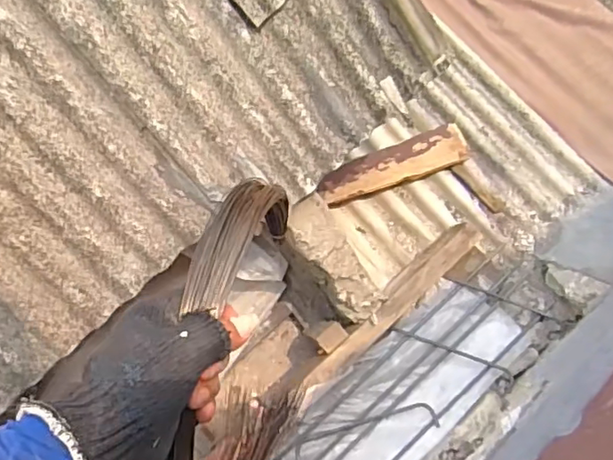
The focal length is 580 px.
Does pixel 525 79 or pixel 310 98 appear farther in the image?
pixel 525 79

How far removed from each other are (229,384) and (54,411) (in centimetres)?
129.7

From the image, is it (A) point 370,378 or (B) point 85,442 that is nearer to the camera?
(B) point 85,442

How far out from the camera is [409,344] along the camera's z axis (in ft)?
4.48

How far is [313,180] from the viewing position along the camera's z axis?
1155 mm

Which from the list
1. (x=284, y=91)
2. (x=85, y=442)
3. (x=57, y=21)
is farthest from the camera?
(x=284, y=91)

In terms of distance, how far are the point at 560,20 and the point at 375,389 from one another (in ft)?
3.63

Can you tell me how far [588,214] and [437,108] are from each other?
475 millimetres

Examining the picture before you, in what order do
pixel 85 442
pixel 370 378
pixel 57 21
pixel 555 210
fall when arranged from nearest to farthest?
pixel 85 442 → pixel 57 21 → pixel 370 378 → pixel 555 210

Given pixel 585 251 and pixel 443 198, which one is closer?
pixel 585 251

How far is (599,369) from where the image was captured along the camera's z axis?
104.9 cm

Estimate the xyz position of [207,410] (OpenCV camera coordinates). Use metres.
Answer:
(-0.064, 0.116, 0.379)

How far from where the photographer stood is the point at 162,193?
3.470 ft

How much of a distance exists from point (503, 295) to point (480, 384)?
21.7 centimetres

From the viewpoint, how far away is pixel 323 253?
1.21 m

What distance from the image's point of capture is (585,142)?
158.5 cm

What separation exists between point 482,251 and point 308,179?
55.6 centimetres

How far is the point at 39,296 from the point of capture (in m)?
1.03

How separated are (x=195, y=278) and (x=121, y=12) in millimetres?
719

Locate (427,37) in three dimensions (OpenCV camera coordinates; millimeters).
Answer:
(243, -387, 1156)

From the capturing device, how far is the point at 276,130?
110.5cm

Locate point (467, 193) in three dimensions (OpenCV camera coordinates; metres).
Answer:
(0.418, -0.097, 1.515)

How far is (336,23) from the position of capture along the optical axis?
1.09 meters
